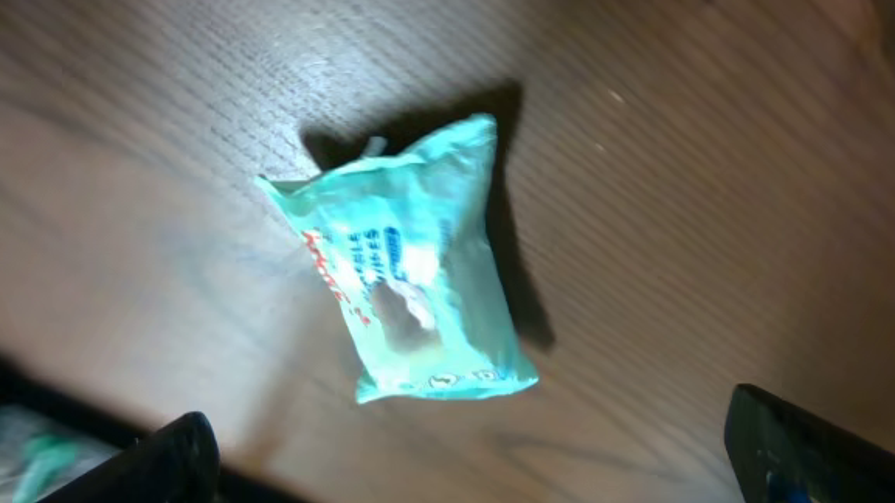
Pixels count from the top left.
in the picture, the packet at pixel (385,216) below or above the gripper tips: Above
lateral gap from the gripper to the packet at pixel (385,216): Left by 22 mm
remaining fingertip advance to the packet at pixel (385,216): 75 mm
